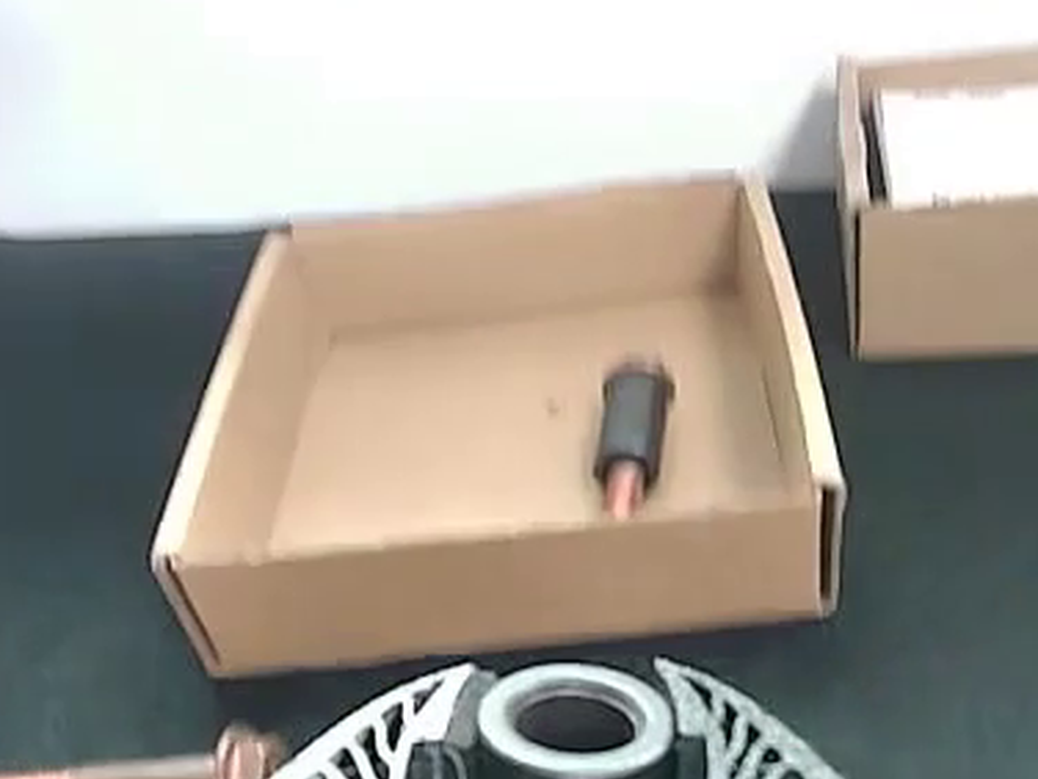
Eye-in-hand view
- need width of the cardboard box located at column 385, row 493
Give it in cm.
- 15.5cm
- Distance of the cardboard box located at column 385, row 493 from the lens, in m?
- 0.356m
